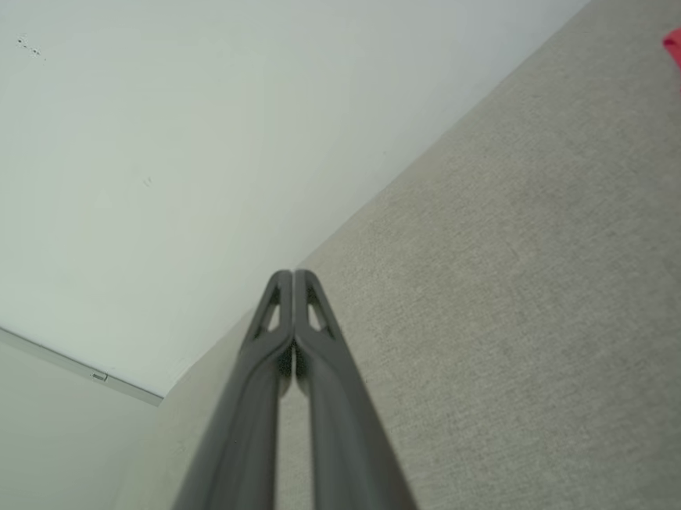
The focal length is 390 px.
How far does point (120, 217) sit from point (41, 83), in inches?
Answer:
About 10 in.
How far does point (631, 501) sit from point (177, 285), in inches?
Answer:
About 32 in.
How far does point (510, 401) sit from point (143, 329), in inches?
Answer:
About 36 in.
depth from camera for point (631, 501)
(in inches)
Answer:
Approximately 6 in.
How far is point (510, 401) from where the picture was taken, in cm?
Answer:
I'd estimate 21 cm.
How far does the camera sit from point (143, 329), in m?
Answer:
Looks like 0.89 m.
